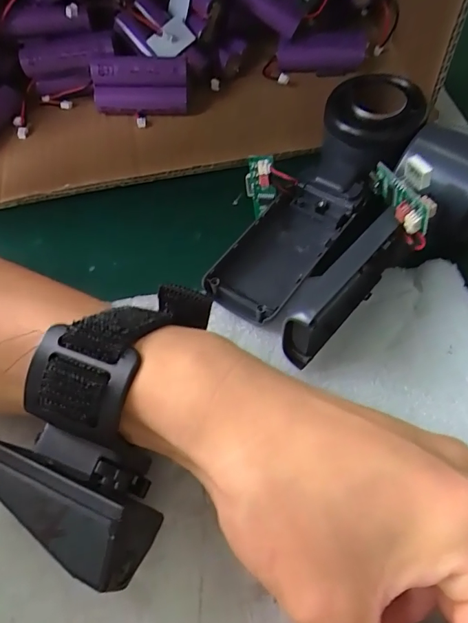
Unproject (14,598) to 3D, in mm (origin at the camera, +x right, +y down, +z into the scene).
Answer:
(-83, 109, 169)

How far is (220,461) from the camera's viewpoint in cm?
12.9

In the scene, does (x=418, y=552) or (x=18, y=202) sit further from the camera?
(x=18, y=202)

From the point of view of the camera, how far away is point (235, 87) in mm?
344

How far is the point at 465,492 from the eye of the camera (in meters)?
0.117

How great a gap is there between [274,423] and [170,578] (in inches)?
3.51

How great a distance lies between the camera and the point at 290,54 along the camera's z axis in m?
0.338

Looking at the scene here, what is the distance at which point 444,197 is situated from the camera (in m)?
0.219

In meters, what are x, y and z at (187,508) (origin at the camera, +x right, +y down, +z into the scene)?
(-0.019, 0.082, 0.185)

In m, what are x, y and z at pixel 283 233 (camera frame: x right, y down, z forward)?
(0.027, -0.043, 0.246)

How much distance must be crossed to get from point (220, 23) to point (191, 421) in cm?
31.1

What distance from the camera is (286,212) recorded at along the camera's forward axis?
0.254 meters

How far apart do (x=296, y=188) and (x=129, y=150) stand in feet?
0.412

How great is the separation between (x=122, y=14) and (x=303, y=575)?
1.189ft

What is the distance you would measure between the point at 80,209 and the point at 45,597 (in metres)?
0.228

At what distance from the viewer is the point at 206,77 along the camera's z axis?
33.0 centimetres

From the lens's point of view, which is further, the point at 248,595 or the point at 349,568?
the point at 248,595

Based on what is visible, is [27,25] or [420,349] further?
[27,25]

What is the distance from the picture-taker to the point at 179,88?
31.2 cm

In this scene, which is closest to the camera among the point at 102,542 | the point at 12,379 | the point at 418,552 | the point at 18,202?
the point at 418,552

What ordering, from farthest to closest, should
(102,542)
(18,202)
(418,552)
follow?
(18,202), (102,542), (418,552)

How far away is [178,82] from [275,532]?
29.3 centimetres

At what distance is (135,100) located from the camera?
31.8 centimetres
